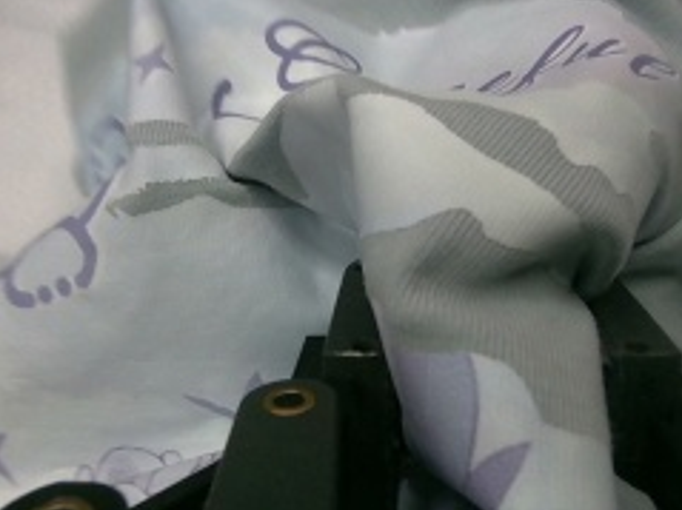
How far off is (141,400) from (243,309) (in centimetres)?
3.6

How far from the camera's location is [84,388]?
0.172 m

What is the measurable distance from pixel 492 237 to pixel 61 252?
0.477 ft

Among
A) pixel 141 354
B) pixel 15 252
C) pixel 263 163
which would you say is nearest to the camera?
pixel 263 163

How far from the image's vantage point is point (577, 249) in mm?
77

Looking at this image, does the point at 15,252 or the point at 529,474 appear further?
the point at 15,252

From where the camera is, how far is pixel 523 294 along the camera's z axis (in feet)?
0.247

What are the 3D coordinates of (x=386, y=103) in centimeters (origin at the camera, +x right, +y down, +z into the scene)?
(0.6, -2.0, 8.2)

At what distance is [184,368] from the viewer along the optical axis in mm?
167

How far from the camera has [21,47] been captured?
258 millimetres

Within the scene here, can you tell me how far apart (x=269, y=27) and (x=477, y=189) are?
11.6cm

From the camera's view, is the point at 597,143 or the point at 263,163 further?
the point at 263,163

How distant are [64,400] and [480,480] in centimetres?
14.0

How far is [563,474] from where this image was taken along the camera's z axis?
61 mm

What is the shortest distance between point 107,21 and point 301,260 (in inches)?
5.62

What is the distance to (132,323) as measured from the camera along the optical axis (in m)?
0.172

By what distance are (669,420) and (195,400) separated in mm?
120

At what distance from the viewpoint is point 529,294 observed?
7.5 centimetres

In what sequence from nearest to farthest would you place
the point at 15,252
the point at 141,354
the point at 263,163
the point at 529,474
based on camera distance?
the point at 529,474, the point at 263,163, the point at 141,354, the point at 15,252

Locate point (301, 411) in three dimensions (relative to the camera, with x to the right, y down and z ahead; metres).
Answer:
(-0.004, 0.018, 0.072)

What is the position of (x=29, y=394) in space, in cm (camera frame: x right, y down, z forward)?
(-8.2, 3.7, 17.6)

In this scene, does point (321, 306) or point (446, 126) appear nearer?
point (446, 126)

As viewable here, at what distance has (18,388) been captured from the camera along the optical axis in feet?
0.580
